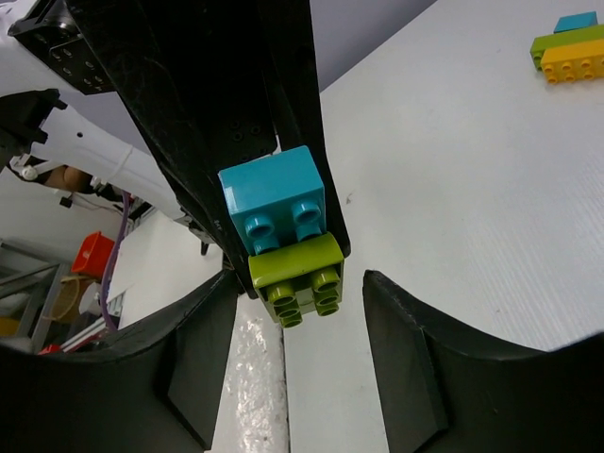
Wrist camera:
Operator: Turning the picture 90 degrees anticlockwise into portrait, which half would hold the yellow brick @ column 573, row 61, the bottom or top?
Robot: Top
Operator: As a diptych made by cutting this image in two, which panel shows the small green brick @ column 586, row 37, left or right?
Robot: Right
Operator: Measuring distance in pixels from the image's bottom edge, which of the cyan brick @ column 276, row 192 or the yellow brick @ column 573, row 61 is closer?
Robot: The cyan brick
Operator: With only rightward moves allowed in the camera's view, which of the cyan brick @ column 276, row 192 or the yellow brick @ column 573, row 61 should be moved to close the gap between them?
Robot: The cyan brick
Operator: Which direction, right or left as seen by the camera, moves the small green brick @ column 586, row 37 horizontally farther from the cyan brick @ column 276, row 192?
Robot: Right
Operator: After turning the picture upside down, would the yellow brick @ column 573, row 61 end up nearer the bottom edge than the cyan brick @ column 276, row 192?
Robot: Yes
